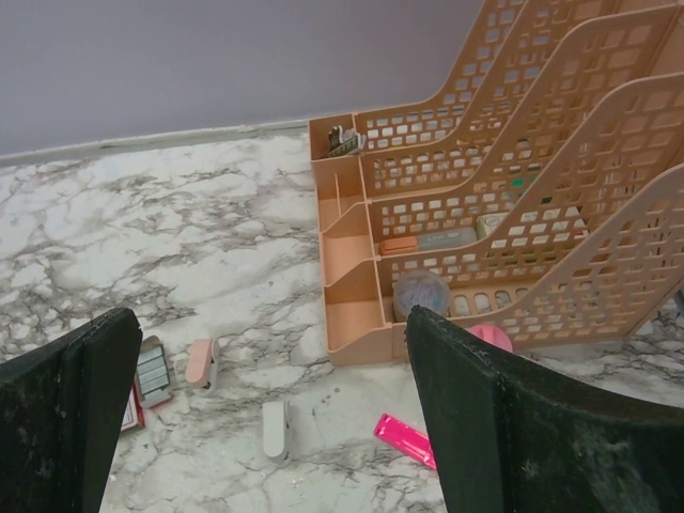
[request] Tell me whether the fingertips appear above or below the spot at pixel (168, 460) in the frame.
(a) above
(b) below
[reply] (a)
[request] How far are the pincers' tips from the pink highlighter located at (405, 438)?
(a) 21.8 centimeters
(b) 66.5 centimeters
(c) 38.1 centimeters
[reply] (c)
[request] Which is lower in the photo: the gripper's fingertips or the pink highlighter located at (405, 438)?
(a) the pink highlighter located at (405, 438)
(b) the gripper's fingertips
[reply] (a)
